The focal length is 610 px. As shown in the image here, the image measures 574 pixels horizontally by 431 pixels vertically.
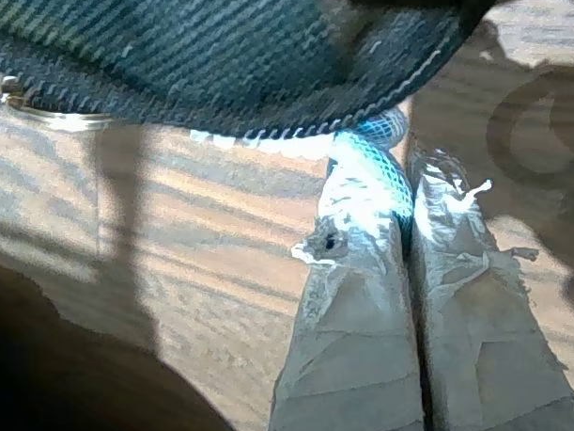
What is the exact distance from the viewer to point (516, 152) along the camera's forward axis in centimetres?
22.1

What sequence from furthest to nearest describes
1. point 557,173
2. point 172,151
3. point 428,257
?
point 172,151 > point 557,173 > point 428,257

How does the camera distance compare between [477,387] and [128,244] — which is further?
[128,244]

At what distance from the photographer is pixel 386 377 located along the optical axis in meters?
0.07

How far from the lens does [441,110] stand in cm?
22.2

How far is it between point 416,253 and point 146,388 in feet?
1.01

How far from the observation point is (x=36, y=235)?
0.33 metres

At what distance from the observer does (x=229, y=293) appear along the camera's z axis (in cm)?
30.8

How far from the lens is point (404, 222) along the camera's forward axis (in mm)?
104

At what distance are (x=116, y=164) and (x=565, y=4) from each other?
0.659ft

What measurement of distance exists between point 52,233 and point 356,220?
0.26 meters

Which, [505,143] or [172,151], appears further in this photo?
[172,151]

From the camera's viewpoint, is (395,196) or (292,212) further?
(292,212)

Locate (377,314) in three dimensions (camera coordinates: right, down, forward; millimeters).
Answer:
(13, 14, 83)

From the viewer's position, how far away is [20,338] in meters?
0.38

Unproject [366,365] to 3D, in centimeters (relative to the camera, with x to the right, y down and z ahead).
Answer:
(1.0, 1.9, 7.7)

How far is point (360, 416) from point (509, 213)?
18.5cm

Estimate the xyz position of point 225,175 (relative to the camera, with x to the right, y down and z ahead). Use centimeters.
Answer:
(-2.7, -1.8, 27.0)

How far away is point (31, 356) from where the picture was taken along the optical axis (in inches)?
15.24

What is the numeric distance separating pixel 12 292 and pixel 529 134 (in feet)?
0.97

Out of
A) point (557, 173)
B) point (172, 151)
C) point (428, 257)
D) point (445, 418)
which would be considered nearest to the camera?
point (445, 418)

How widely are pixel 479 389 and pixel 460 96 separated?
0.16m

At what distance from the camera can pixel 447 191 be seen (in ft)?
0.34
